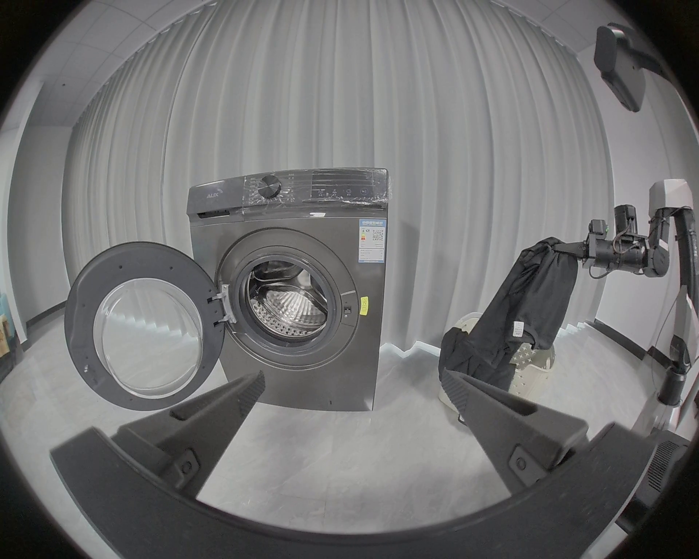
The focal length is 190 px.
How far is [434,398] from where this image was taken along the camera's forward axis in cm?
70.7

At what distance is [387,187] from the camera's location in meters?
0.431

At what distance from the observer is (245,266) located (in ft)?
1.663

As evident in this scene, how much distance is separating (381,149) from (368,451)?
47.38 inches

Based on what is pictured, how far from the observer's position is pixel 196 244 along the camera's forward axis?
1.595 ft

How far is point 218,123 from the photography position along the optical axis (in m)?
0.688

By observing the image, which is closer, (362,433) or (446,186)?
(362,433)

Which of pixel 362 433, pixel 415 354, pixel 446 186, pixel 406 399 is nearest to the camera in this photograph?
pixel 362 433

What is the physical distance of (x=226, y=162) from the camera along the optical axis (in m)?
0.797

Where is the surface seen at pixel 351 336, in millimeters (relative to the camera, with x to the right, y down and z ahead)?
(9, 172, 555)

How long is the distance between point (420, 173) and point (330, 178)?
0.557 metres

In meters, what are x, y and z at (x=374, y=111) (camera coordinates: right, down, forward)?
(0.118, -0.764, 0.686)

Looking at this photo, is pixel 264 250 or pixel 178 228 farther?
pixel 178 228

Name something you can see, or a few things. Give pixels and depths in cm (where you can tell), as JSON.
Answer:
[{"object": "washing machine", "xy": [306, 292], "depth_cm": 60.2}, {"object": "open door", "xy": [143, 324]}]

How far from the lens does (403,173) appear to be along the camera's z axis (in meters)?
0.829

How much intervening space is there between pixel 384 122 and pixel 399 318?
1003 millimetres

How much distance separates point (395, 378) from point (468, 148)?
46.37 inches

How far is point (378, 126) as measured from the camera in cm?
71.4
